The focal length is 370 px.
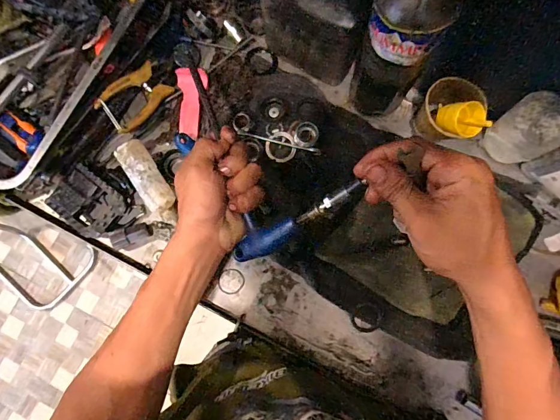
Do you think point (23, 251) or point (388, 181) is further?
point (23, 251)

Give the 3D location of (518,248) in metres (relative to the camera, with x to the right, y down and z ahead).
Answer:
(0.329, 0.053, 0.507)

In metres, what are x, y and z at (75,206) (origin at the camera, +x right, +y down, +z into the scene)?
(-0.277, -0.005, 0.499)

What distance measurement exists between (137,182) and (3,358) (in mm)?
1290

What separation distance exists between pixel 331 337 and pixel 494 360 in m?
0.235

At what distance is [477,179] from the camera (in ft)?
0.819

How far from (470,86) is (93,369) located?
1.671 ft

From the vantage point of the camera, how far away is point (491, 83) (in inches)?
17.78

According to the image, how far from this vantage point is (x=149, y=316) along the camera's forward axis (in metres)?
0.348

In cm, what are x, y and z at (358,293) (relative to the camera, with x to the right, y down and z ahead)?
(10.7, 11.4, 50.1)

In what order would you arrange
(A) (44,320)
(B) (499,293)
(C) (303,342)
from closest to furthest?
(B) (499,293) → (C) (303,342) → (A) (44,320)

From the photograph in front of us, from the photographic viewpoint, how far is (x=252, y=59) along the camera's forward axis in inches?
21.83

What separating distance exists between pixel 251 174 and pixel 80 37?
0.334m

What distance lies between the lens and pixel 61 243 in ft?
4.698

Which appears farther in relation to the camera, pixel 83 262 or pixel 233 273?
pixel 83 262

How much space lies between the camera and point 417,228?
269 millimetres

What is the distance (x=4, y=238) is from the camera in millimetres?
1413

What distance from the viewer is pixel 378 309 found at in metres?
0.496

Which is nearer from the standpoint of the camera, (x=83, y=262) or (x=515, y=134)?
(x=515, y=134)

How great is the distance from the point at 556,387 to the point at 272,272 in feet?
1.072

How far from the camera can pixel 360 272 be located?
1.650ft

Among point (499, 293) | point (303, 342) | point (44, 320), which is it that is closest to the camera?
point (499, 293)

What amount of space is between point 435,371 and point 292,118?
0.399 m
